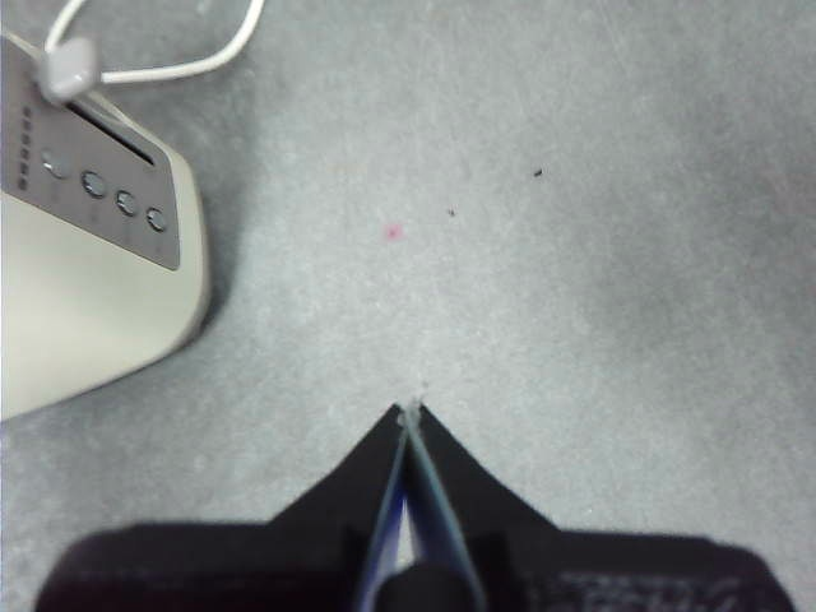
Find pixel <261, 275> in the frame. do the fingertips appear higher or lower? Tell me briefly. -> In the frame, the fingertips appear lower than pixel <261, 275>.
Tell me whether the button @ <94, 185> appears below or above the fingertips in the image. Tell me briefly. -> In the image, the button @ <94, 185> is above the fingertips.
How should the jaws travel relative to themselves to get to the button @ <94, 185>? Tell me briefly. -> I'd say 6.0 in left, 1.0 in up and 6.4 in forward.
